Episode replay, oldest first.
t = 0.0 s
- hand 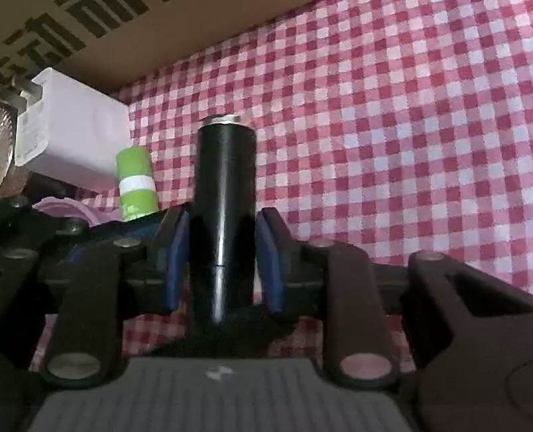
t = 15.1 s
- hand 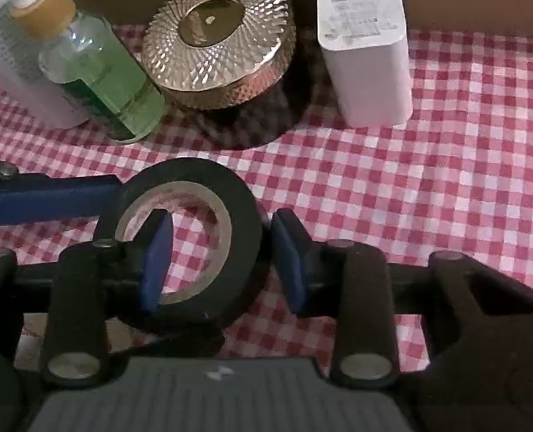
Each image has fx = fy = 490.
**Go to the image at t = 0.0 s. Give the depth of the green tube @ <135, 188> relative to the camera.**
The depth of the green tube @ <135, 188> is 200 mm.

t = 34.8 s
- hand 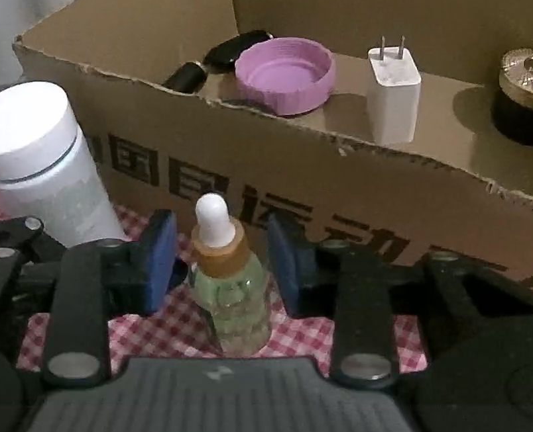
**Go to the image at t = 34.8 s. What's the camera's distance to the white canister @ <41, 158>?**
The camera sees the white canister @ <41, 158> at a depth of 195 mm.

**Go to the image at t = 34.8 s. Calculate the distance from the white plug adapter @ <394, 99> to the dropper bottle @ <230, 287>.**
The 3D distance between the white plug adapter @ <394, 99> and the dropper bottle @ <230, 287> comes to 187 mm.

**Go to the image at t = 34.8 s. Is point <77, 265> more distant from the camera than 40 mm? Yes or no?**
yes

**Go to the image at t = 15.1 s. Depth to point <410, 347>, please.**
From where the picture was taken, point <410, 347> is about 141 mm away.

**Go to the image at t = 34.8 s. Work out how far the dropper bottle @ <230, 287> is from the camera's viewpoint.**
By my estimate, the dropper bottle @ <230, 287> is 162 mm from the camera.

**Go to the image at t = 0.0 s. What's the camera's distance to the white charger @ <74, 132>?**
Seen from the camera, the white charger @ <74, 132> lies at a depth of 193 mm.

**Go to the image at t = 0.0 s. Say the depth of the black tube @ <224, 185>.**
Seen from the camera, the black tube @ <224, 185> lies at a depth of 149 mm.

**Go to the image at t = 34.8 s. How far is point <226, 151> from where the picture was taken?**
Point <226, 151> lies at roughly 209 mm from the camera.

